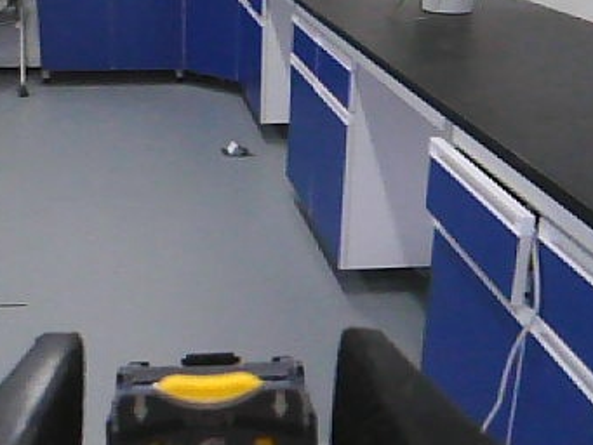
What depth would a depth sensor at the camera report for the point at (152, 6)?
about 4.6 m
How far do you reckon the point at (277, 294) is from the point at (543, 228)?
about 1.3 m
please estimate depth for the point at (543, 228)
about 1.3 m
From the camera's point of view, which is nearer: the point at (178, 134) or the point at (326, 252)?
the point at (326, 252)
